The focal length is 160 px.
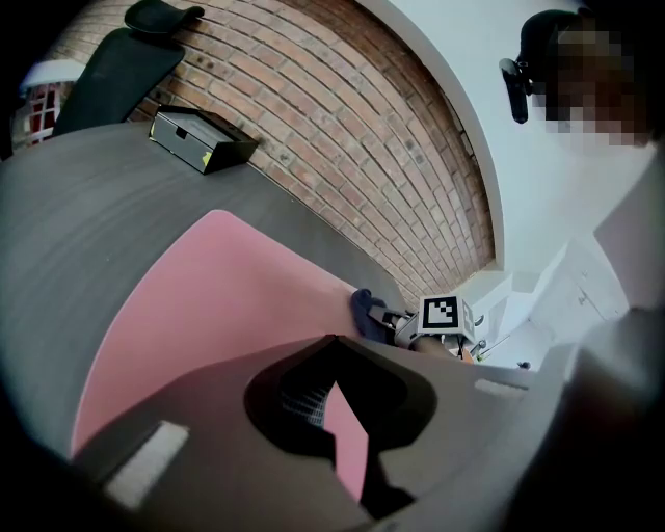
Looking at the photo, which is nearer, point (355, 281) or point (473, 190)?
point (355, 281)

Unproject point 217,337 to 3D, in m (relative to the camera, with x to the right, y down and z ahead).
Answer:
(-0.118, 0.078, 0.130)

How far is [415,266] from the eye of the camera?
2.822 ft

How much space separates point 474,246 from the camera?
819 mm

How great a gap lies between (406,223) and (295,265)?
588mm

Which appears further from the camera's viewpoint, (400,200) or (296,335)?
(400,200)

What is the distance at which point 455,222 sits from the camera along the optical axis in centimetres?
69.7

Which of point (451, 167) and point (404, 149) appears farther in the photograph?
point (451, 167)

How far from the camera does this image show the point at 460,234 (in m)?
0.747

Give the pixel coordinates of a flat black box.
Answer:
(197, 140)

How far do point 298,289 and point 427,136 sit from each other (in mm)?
690

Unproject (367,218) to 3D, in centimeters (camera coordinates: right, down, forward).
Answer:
(14.5, -17.9, 64.6)

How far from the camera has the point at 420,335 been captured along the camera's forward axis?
8.22 inches

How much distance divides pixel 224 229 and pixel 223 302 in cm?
13.1

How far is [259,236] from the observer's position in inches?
11.02

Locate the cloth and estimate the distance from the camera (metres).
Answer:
(364,309), 0.332 metres

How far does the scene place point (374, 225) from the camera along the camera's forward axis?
670 mm

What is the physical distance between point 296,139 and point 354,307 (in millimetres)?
541

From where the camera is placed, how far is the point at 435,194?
59.7cm
